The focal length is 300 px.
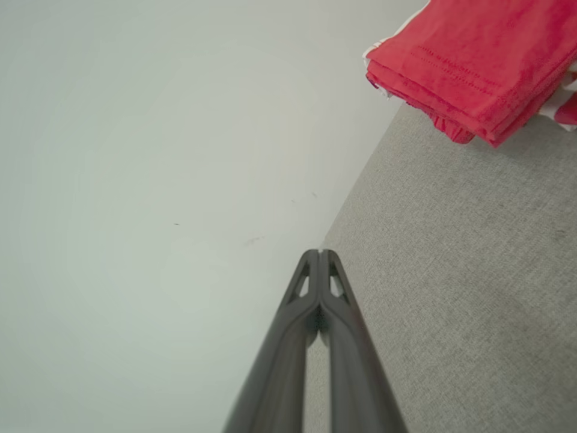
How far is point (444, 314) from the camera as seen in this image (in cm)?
18.0

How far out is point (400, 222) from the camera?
0.265m

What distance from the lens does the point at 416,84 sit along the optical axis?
0.509 ft

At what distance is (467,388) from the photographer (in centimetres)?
15.1

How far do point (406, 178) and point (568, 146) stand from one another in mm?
150

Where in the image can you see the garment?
(498, 60)

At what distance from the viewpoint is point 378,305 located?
249 millimetres

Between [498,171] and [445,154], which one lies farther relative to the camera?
[445,154]

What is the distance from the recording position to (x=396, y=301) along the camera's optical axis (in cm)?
22.9

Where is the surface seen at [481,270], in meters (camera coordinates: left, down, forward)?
(-0.114, 0.033, 0.164)

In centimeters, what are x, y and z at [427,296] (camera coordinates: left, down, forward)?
(-9.8, 5.6, 19.9)

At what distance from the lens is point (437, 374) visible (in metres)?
0.171

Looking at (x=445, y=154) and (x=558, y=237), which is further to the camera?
(x=445, y=154)

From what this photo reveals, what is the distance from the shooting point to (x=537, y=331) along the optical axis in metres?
0.126

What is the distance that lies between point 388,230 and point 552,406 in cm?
18.2

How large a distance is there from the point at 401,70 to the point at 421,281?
144 millimetres

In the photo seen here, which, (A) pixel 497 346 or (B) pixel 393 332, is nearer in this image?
(A) pixel 497 346

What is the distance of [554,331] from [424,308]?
8.4 centimetres
